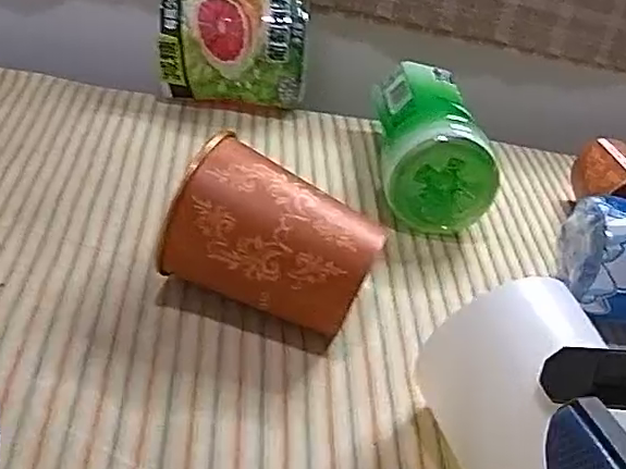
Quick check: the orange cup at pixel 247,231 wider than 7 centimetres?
nope
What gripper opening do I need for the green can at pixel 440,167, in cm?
5.9 centimetres or so.
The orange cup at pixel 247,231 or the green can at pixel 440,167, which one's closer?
The orange cup is nearer the lens.
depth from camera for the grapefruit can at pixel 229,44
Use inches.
It's roughly 16.5 inches from the lens.
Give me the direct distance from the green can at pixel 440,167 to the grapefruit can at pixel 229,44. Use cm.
It's about 15.9 centimetres.
